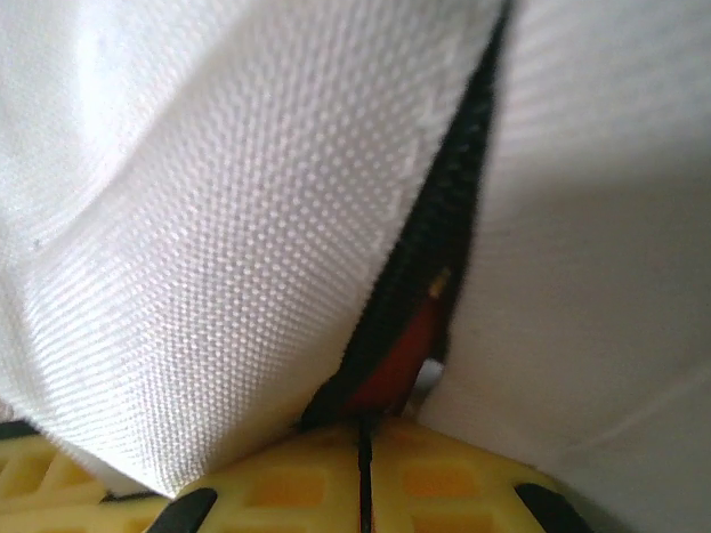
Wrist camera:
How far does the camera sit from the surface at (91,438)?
Approximately 6.8cm.

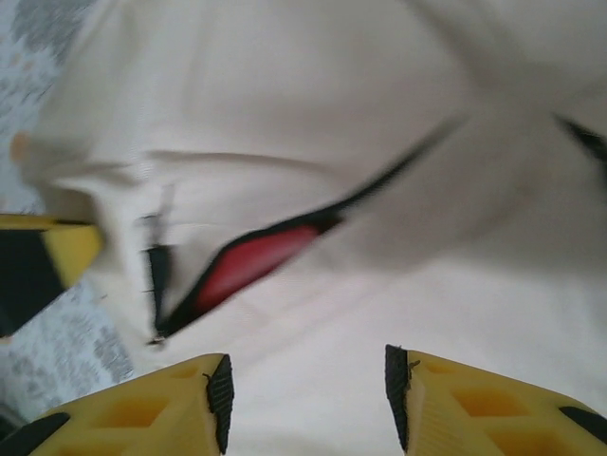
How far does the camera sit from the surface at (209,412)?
Approximately 7.5cm.

